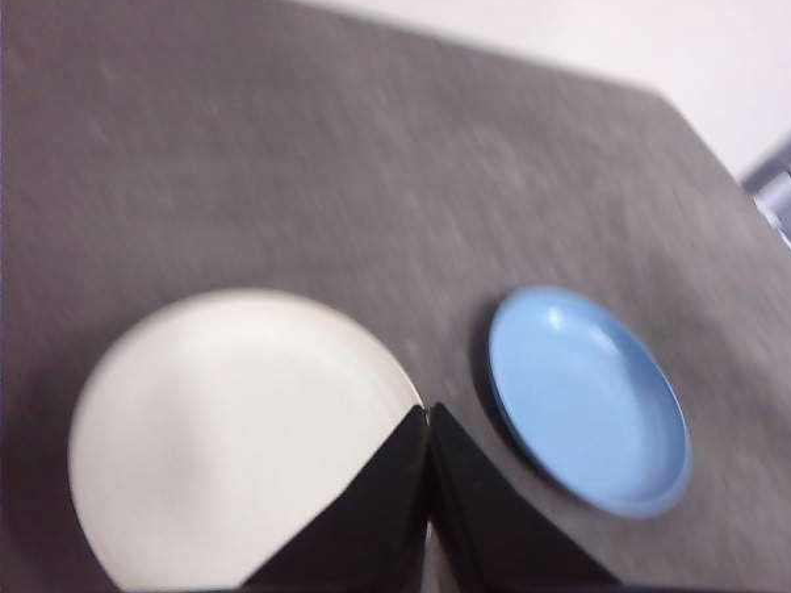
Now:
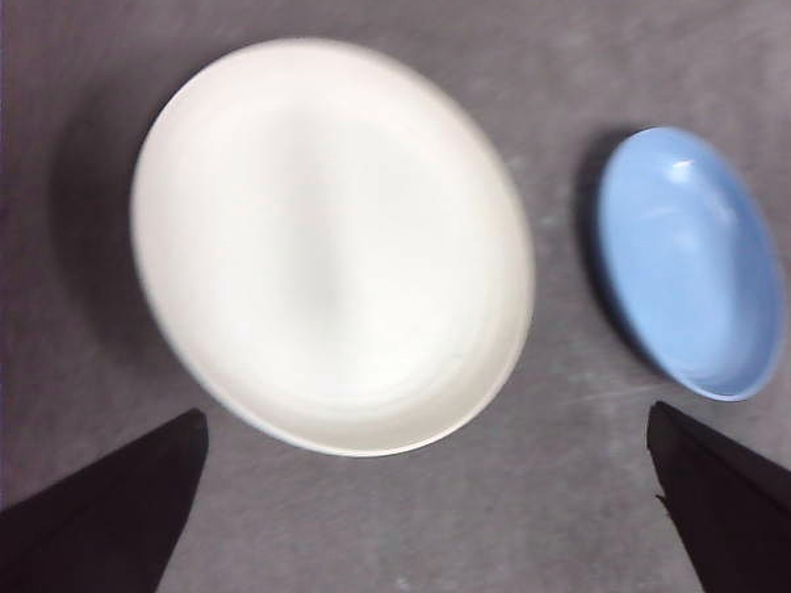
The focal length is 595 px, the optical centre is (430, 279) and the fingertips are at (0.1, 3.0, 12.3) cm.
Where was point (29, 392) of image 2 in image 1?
out of view
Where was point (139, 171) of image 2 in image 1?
[73, 437]
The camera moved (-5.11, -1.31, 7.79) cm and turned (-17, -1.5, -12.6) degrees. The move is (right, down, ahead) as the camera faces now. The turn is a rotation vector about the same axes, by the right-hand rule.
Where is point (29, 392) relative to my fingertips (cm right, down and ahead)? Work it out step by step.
Same point in image 1: out of view, so can't triangulate
Depth by eye ≈ 21.7 cm
Right of the camera = (x - centre x) · depth / focal length = (29 - 430) · 21.7 / 595 = -14.6 cm
Down from the camera = (y - centre y) · depth / focal length = (392 - 279) · 21.7 / 595 = 4.1 cm
From the fingertips = (right, down, depth) - fingertips = (-14.6, 4.1, 21.7) - (0.1, 3.0, 12.3) = (-14.7, 1.1, 9.4) cm
Between the fingers? no
